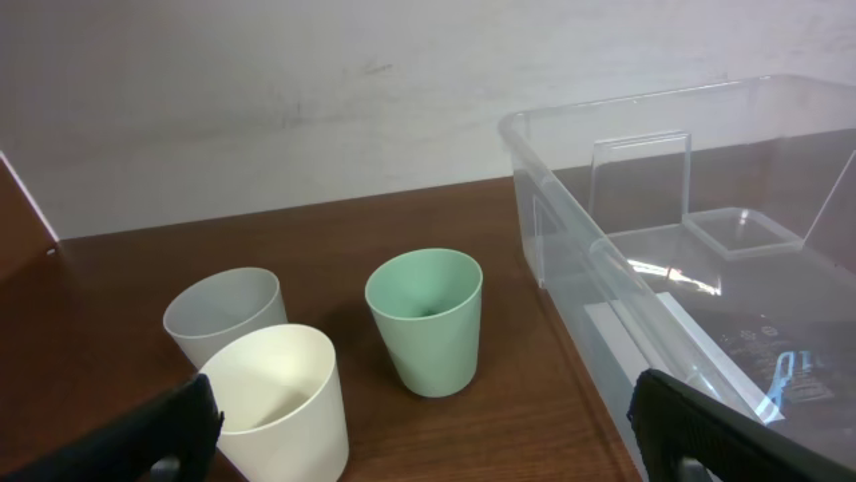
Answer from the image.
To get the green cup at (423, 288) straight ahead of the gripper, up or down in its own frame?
Down.
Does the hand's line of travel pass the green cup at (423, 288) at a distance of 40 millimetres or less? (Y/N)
N.
